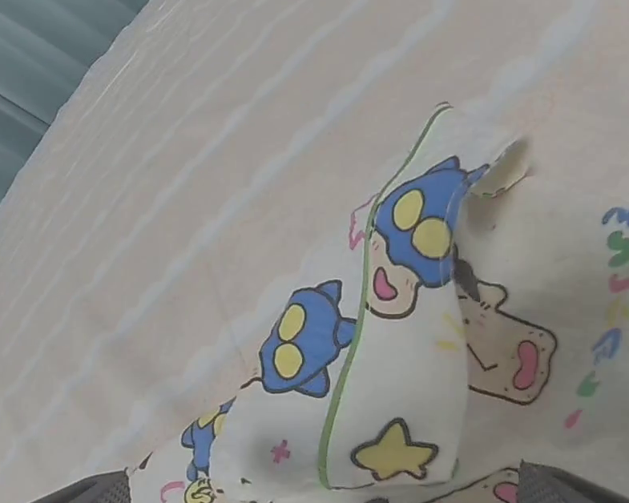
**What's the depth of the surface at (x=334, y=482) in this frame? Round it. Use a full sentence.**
From the look of it, the surface at (x=334, y=482) is 4 in from the camera.

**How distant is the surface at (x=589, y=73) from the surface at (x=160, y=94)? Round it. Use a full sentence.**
distance from the surface at (x=160, y=94) to the surface at (x=589, y=73) is roughly 16 in

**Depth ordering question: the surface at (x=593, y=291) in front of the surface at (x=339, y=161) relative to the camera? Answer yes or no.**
yes

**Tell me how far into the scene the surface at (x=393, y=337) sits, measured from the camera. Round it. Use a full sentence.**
The surface at (x=393, y=337) is at a depth of 4 in.

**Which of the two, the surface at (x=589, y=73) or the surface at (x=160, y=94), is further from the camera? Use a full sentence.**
Looking at the surface at (x=589, y=73) and the surface at (x=160, y=94), the one further back is the surface at (x=160, y=94).

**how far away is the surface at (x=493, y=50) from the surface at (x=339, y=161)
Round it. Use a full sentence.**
The surface at (x=339, y=161) and the surface at (x=493, y=50) sit about 4 in from each other.

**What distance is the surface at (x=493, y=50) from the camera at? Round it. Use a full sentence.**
The surface at (x=493, y=50) has a depth from the camera of 7 in.

